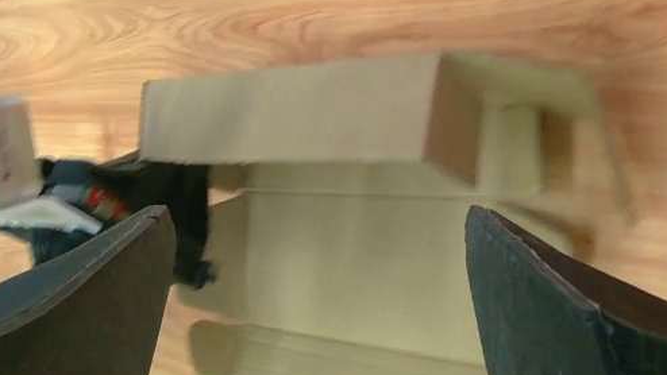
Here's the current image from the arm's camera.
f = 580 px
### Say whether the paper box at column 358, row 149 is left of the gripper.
no

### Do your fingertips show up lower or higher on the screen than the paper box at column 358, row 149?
lower

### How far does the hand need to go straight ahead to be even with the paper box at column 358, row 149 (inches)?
~3.0 in

